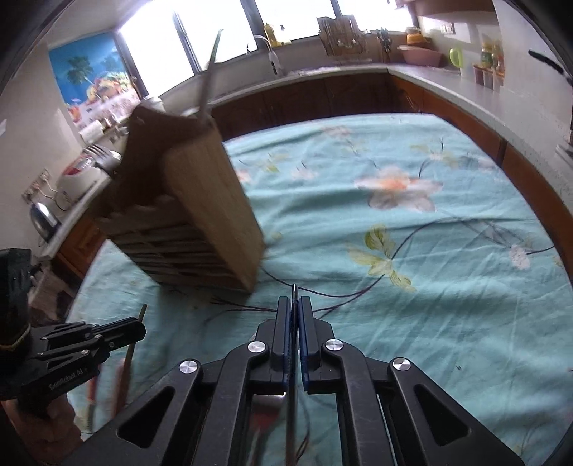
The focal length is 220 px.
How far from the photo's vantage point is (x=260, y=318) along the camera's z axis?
0.178 meters

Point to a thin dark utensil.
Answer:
[294,290]

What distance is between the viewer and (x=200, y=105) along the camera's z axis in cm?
12.0

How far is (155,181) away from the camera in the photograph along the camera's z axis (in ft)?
0.516

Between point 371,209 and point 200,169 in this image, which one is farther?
point 371,209

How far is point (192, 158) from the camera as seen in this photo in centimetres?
12.2

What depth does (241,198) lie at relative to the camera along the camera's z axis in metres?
0.184

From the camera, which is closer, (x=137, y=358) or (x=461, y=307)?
(x=461, y=307)

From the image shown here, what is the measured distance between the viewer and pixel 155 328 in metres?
0.195

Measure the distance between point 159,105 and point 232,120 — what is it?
872mm

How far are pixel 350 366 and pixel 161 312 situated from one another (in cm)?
22.0

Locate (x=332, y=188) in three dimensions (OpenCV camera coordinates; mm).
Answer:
(50, -69, 259)

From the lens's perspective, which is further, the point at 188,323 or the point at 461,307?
the point at 188,323

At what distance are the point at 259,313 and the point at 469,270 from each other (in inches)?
7.49

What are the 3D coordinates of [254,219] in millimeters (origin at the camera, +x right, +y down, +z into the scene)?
(-35, -25, 207)

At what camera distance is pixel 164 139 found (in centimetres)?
14.6

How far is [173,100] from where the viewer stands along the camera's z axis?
1.505 meters

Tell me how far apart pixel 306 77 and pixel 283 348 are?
4.104ft
